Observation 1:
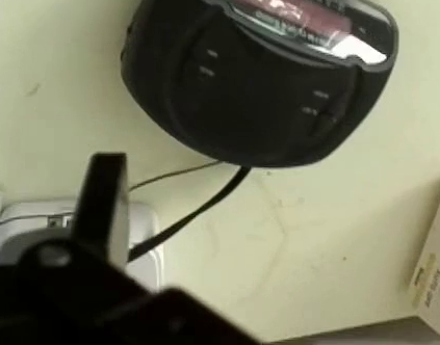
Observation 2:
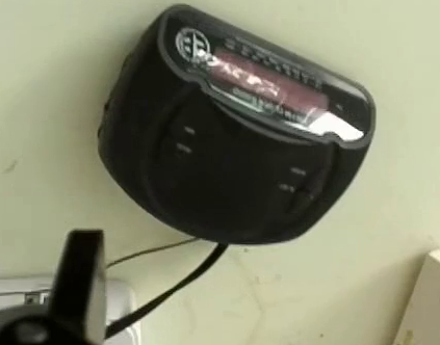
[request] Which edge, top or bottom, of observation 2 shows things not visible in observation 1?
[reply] top
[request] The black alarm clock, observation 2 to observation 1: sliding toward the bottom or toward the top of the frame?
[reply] toward the top
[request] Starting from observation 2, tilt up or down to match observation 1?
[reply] down
